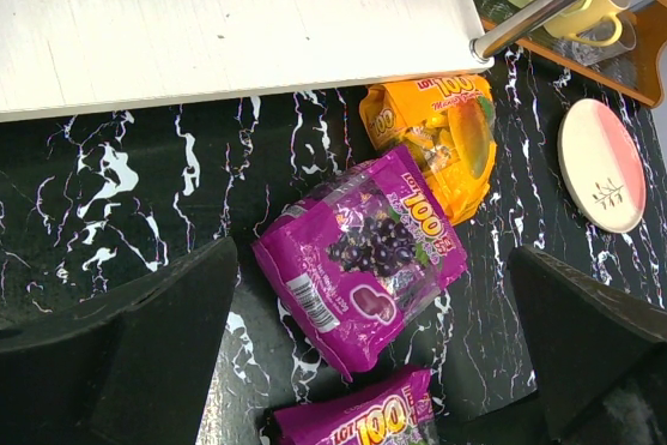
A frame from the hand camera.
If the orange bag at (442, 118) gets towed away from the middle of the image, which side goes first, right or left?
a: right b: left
a
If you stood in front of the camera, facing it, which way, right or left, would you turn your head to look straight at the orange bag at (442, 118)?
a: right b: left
b
